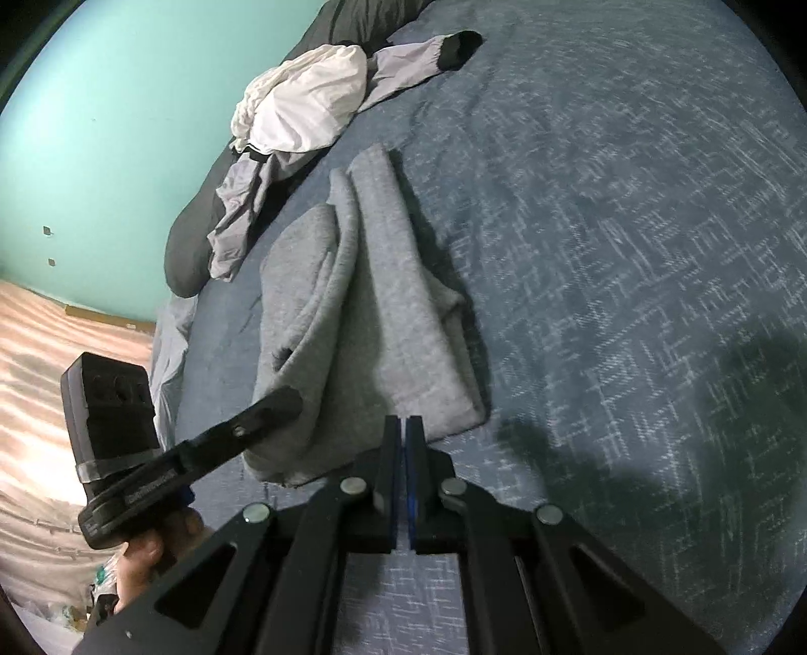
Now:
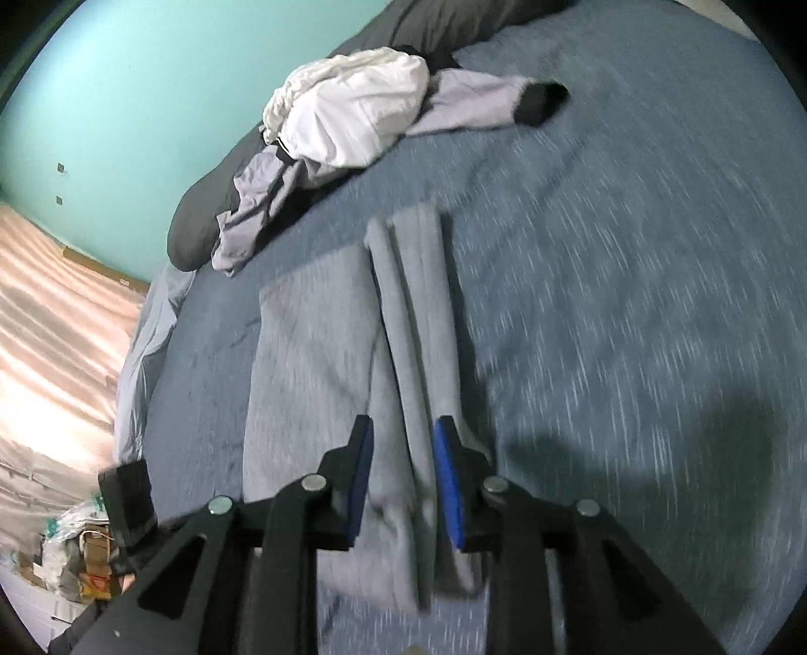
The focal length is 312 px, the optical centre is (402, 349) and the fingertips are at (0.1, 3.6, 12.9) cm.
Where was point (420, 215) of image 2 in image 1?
[370, 153]
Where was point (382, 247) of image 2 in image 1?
[341, 188]
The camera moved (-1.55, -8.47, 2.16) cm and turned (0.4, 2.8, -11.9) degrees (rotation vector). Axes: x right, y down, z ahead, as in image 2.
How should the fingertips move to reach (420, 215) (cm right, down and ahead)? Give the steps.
In image 1: (370, 153)
Lens distortion: too large to triangulate
Depth by eye ≈ 24.9 cm
Right of the camera ≈ 1.5 cm
Down from the camera ≈ -11.4 cm
From the fingertips = (right, down, depth) − fingertips = (1.5, -11.4, 24.9) − (0.1, 3.6, 12.9) = (1.4, -15.0, 12.0) cm
Is that point where the fingertips would close? no
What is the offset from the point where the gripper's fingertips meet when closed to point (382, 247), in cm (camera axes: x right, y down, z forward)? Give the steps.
In image 1: (341, 188)
Lens distortion: too large to triangulate
Depth by eye ≈ 25.1 cm
Right of the camera ≈ -1.7 cm
Down from the camera ≈ -8.6 cm
From the fingertips = (right, down, depth) − fingertips = (-1.7, -8.6, 25.1) − (0.1, 3.6, 12.9) = (-1.8, -12.2, 12.2) cm
Is that point where the fingertips would close? no
